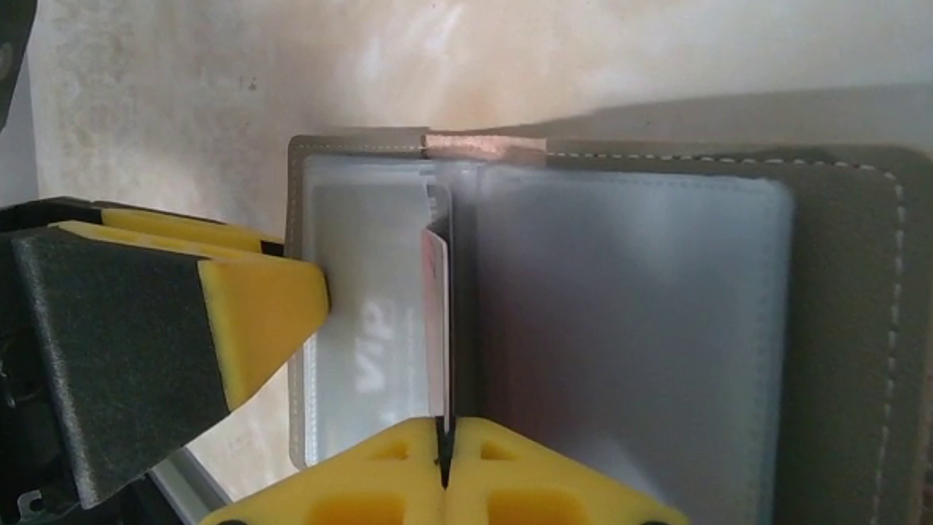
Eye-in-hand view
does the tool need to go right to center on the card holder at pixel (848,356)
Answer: yes
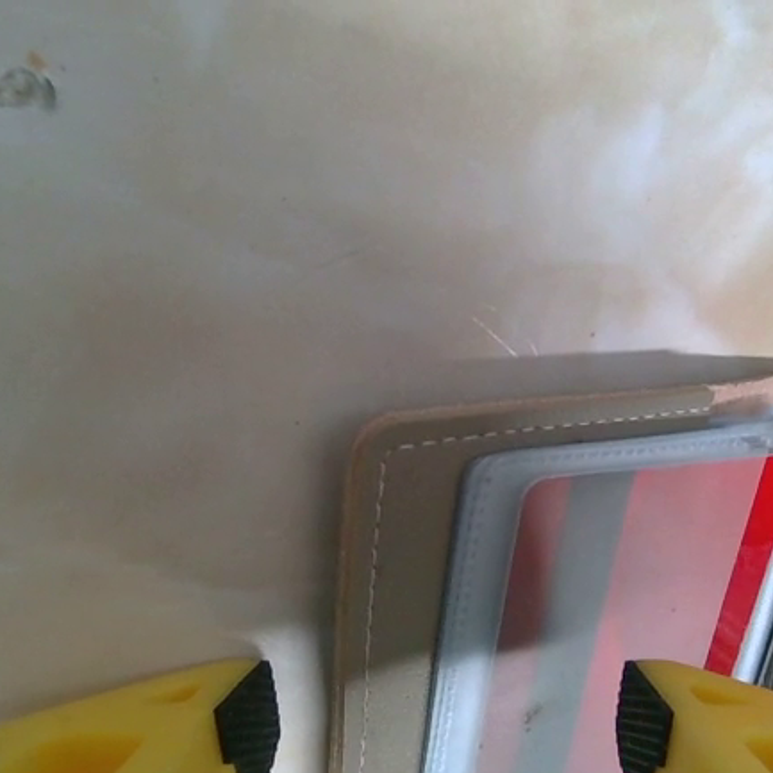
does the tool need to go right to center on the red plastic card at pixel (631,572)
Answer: yes
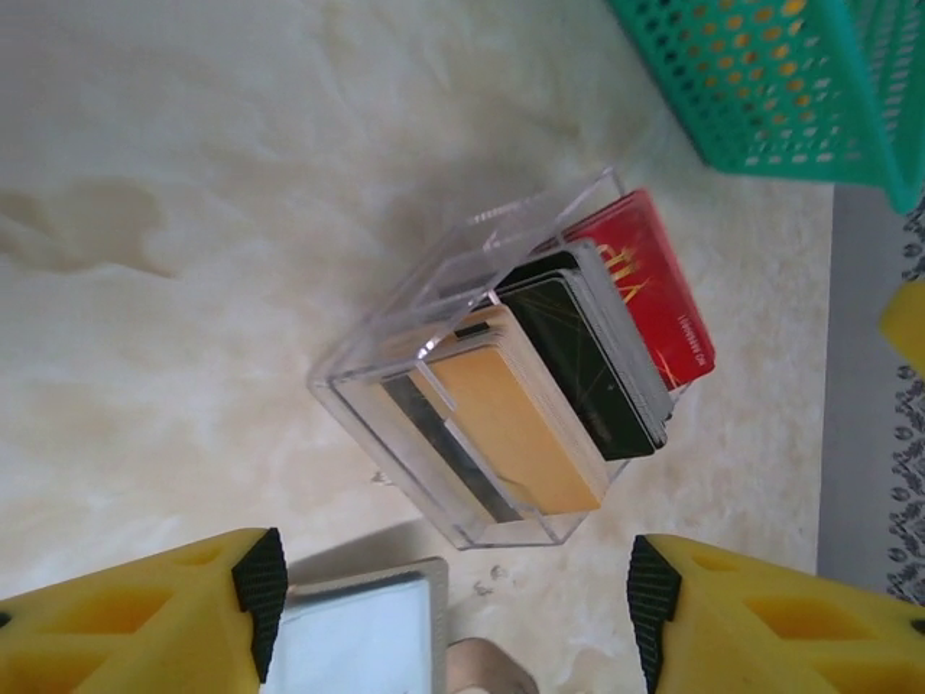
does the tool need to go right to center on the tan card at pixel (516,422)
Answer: yes
